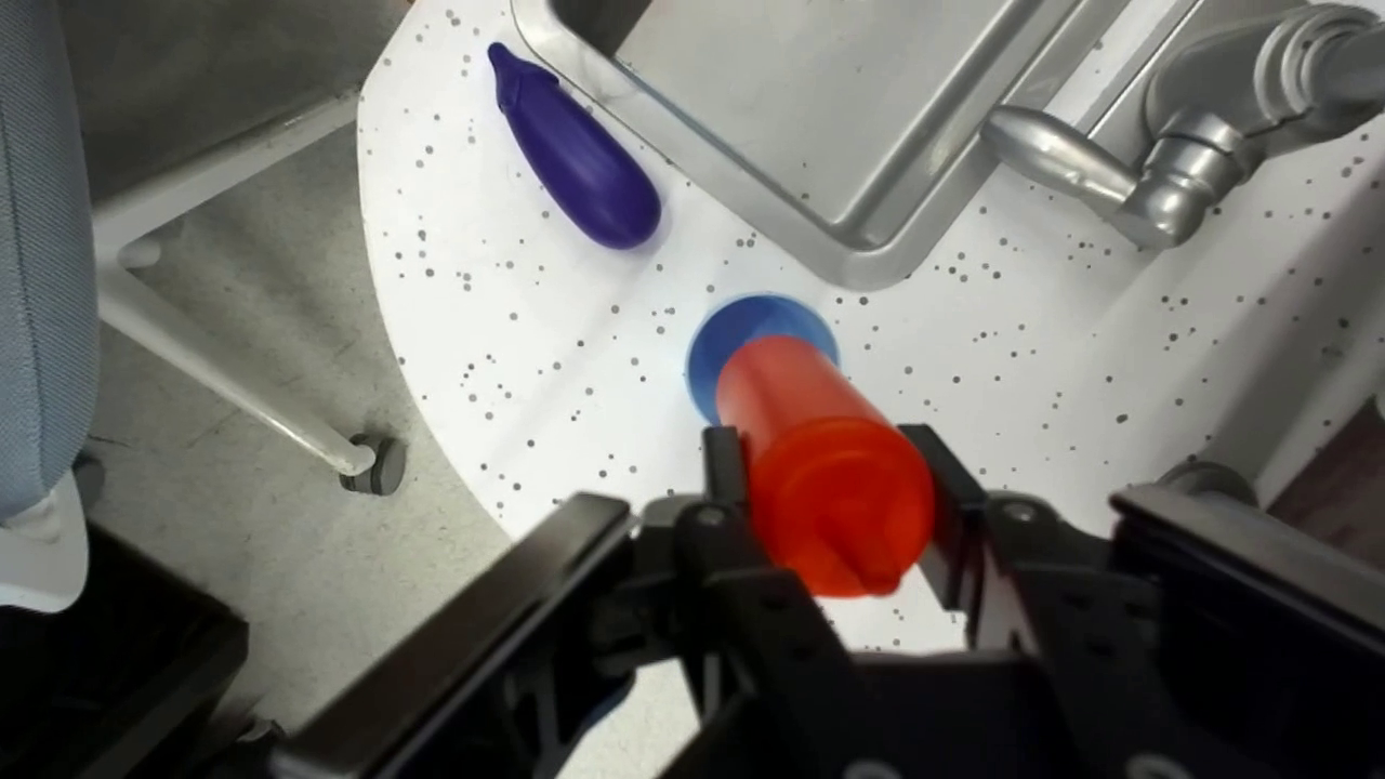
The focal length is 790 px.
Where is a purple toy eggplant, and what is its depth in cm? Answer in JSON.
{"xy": [589, 171], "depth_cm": 27.4}
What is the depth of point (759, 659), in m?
0.085
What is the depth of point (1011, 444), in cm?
31.6
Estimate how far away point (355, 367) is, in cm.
86.7
